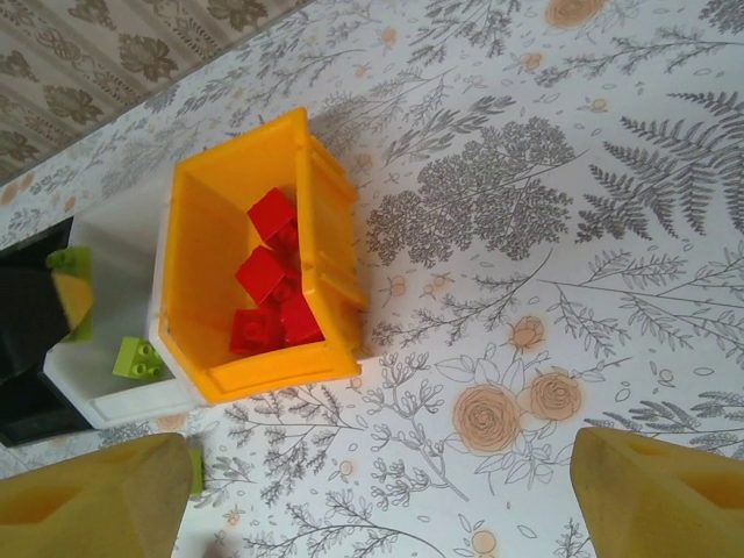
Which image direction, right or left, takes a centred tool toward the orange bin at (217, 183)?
Left.
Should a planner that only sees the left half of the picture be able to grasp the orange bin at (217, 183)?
Yes.
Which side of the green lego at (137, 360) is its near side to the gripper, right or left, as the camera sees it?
Right.
